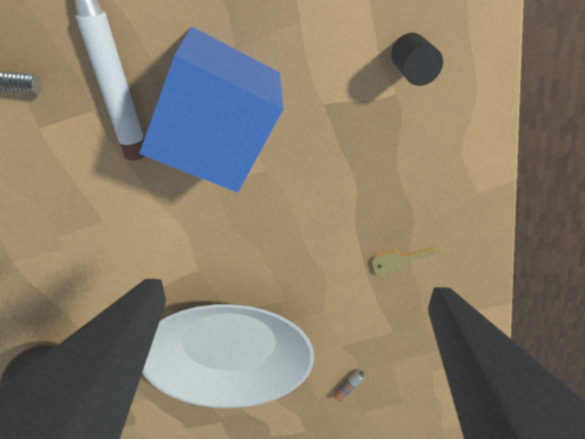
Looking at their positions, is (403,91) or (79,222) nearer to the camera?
(403,91)

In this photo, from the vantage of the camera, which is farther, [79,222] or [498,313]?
[498,313]

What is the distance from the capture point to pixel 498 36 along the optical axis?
0.706 feet

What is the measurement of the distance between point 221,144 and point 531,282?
141.7 centimetres

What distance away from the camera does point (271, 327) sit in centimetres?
34.1

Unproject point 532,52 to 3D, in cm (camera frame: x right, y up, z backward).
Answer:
(51.4, 35.8, -88.6)

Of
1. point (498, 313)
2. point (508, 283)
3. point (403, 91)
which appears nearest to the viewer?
point (403, 91)

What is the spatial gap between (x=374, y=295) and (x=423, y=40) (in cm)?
19.9

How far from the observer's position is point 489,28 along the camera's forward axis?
213mm

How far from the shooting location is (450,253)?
1.012 ft

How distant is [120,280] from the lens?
0.306m

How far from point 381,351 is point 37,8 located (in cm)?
35.2

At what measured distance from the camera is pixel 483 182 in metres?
0.271

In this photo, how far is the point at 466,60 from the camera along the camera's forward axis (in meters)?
0.222

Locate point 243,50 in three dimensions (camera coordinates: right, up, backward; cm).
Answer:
(-2.5, 8.7, -21.2)

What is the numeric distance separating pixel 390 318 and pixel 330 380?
0.100 meters

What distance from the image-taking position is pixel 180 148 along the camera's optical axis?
190 mm
